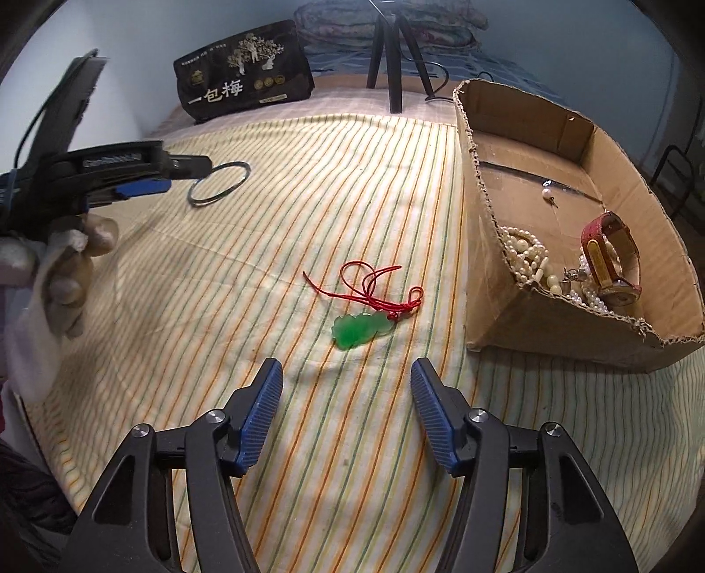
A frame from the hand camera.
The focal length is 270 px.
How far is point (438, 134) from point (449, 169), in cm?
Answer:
approx 7 cm
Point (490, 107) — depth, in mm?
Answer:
Somewhere near 206 mm.
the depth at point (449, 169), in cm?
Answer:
Somewhere near 20 cm.
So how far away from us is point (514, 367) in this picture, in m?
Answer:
Approximately 0.12 m.
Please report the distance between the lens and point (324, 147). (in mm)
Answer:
Maybe 240 mm.
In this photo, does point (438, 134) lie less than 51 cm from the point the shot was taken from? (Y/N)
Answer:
Y
